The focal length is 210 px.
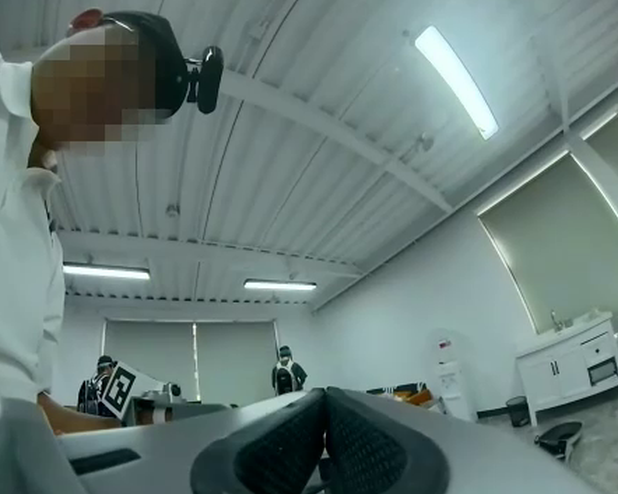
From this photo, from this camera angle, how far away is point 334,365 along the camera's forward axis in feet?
13.56

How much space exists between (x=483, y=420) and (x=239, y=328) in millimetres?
4601

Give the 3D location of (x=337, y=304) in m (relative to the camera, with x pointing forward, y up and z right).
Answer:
(4.464, -1.250, 0.626)

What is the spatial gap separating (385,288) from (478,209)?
6.484ft

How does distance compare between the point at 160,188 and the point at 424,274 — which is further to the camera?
the point at 424,274

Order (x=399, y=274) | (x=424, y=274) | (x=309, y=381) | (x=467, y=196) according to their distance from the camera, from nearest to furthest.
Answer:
(x=467, y=196) < (x=424, y=274) < (x=399, y=274) < (x=309, y=381)

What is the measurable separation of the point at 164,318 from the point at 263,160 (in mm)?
3570

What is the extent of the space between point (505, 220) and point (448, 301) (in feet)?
4.50

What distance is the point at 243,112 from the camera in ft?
4.95

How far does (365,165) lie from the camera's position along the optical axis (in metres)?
2.12

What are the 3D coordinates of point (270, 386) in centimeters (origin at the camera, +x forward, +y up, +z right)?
(385.2, -293.4, -87.2)

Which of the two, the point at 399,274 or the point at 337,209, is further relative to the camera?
the point at 399,274

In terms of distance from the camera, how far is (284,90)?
1.44 m

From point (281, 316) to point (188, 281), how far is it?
2.28 meters

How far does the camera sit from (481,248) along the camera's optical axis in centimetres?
235.3

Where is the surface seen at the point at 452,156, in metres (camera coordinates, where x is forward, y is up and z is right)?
(2.088, 1.103, 1.599)

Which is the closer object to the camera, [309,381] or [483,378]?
[483,378]

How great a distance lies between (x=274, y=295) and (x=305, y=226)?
7.589ft

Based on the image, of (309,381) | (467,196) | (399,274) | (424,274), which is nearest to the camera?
(467,196)

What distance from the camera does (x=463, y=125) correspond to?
176.3cm

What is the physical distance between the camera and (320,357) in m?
4.52

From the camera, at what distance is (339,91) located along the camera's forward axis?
1493 millimetres

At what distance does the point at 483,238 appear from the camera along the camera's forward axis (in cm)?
236.0
